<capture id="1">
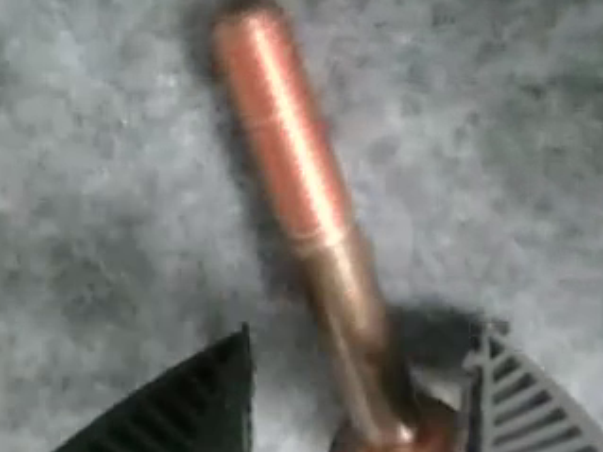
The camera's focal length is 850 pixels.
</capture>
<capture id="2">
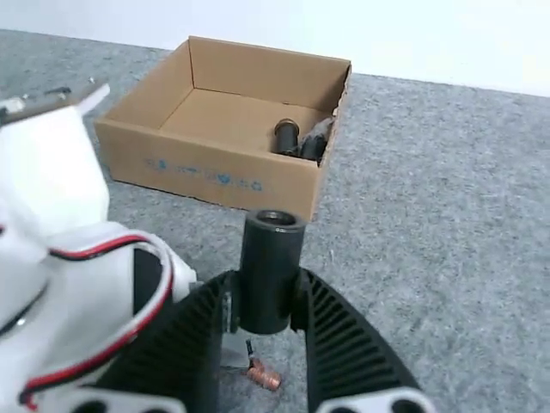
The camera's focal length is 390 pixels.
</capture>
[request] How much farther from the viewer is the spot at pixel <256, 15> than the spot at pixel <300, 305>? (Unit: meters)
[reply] 0.294 metres
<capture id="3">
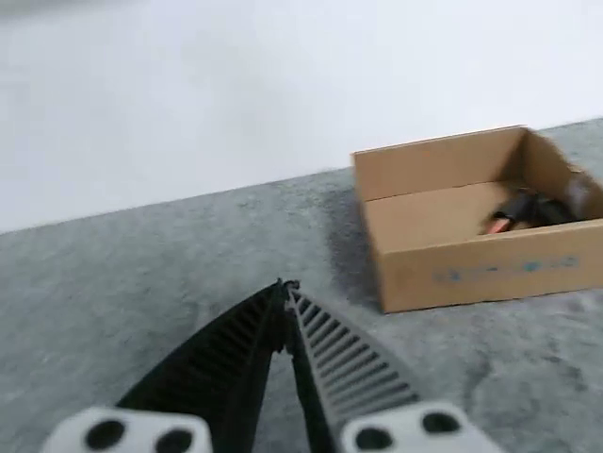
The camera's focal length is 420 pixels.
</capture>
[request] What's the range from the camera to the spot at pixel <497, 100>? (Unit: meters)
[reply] 0.448 metres
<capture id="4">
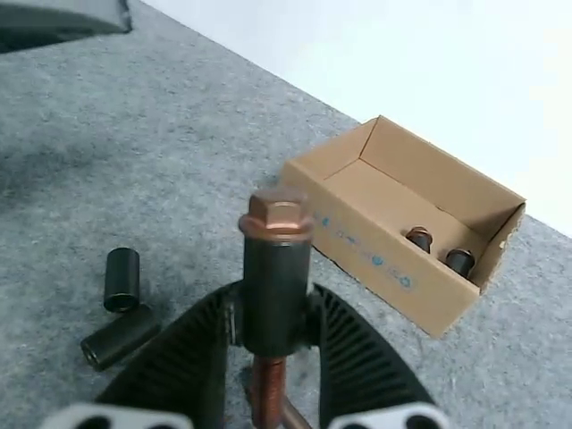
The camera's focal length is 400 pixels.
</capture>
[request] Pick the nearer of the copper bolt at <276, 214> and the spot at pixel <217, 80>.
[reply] The copper bolt at <276, 214>
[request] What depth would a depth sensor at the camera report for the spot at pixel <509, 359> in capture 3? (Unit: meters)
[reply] 0.239 metres
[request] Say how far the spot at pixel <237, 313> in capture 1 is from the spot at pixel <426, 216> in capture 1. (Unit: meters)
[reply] 0.031 metres
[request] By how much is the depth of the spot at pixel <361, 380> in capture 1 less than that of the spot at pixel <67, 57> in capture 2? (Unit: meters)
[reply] 0.312 metres
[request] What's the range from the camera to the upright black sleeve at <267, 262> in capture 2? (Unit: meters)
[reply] 0.121 metres
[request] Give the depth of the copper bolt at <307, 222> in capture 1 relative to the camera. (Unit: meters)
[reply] 0.108 metres
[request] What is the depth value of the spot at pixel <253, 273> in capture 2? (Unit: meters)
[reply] 0.123 metres
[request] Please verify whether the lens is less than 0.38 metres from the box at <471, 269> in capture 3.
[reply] Yes
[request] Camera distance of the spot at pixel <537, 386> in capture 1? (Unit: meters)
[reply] 0.111 metres
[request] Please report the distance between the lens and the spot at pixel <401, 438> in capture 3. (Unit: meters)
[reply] 0.071 metres
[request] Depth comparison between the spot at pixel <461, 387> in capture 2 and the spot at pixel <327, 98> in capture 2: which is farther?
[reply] The spot at pixel <327, 98> in capture 2
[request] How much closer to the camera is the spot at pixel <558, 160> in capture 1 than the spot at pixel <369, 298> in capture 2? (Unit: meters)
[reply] 0.112 metres
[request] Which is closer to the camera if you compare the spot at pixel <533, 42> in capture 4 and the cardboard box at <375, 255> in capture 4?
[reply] The cardboard box at <375, 255> in capture 4
